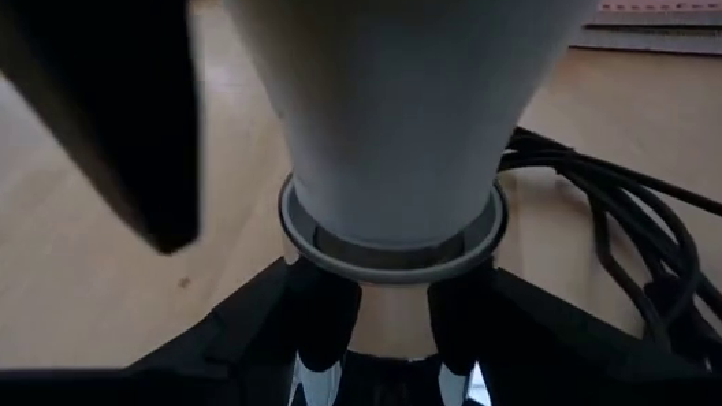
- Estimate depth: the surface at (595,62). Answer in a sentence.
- The surface at (595,62) has a depth from the camera of 29.3 cm.
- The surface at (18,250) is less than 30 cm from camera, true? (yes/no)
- Yes
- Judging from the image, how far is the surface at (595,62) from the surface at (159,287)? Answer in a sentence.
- Taking depth into account, the surface at (595,62) and the surface at (159,287) are 29.2 cm apart.
